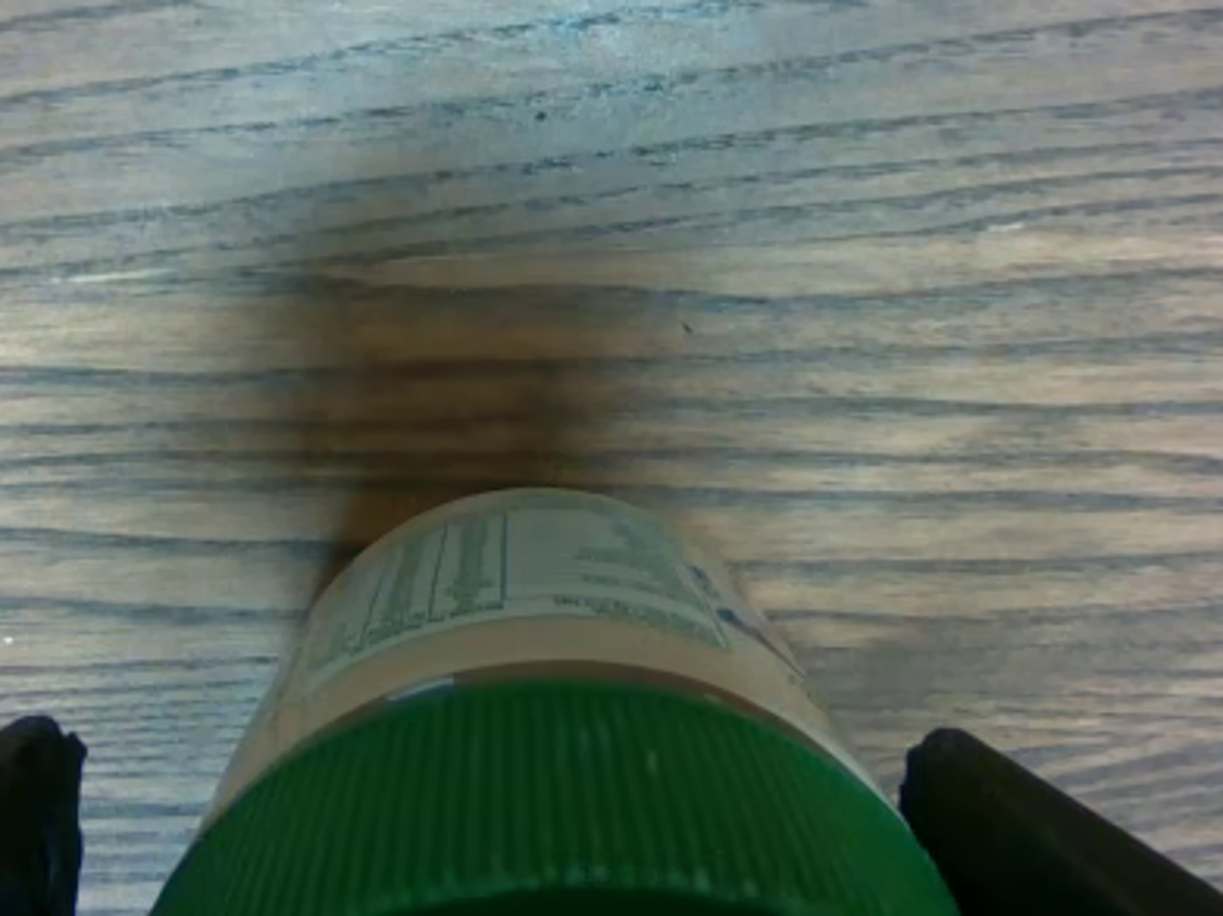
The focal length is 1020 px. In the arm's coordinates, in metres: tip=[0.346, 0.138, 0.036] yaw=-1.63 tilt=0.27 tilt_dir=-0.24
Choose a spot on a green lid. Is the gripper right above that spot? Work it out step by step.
Green lid: pixel (533, 826)
Spot straight below the gripper: (504, 608)
Gap right in the image ≈ 0.000 m
Gap up in the image ≈ 0.015 m, ignoring height (the point only appears below the landing spot because of the viewpoint)
Image right, in the arm's axes = (cos(yaw), sin(yaw)) = (cos(-1.63), sin(-1.63)) = (-0.059, -0.998)
Image up, in the arm's axes = (-sin(yaw), cos(yaw)) = (0.998, -0.059)
Move = gap right · image right + gap up · image up = 0.000 · (-0.059, -0.998) + 0.015 · (0.998, -0.059) = (0.015, -0.001) m
Target = tip + move = (0.346, 0.138) + (0.015, -0.001) = (0.361, 0.137) m
Length of the move = √(0.015² + (-0.001)²) = 0.015 m
Lined up (within 0.02 m)? 0.015 < 0.02, so yes
